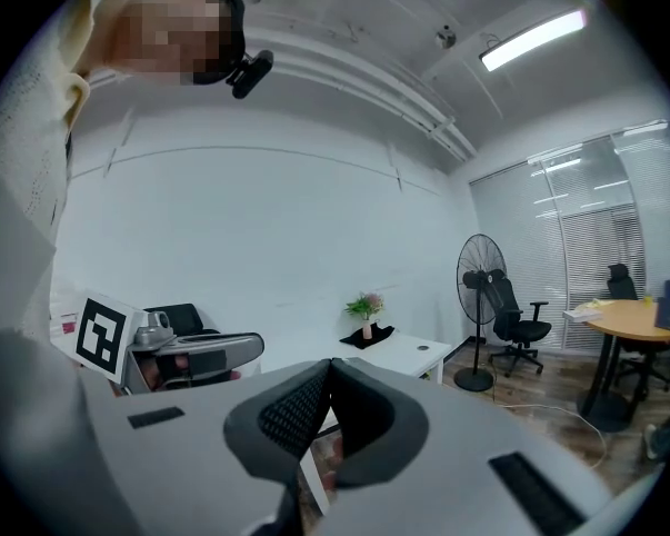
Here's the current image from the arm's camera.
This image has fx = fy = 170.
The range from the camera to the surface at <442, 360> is 70.5 cm.
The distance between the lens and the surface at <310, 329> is 101.1 cm.
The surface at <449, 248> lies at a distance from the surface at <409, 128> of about 180.2 cm.
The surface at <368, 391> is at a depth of 6.6 cm.
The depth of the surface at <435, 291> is 165.0 cm.
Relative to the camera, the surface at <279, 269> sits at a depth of 97.4 cm.
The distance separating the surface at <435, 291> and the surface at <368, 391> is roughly 191.7 cm.
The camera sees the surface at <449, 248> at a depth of 190.2 cm.
